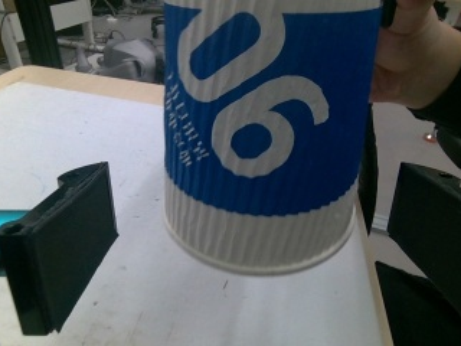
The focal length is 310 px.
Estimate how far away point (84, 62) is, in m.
2.013
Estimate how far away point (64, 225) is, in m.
0.073
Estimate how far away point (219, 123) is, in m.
0.083
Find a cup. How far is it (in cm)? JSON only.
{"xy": [271, 59], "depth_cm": 7.4}
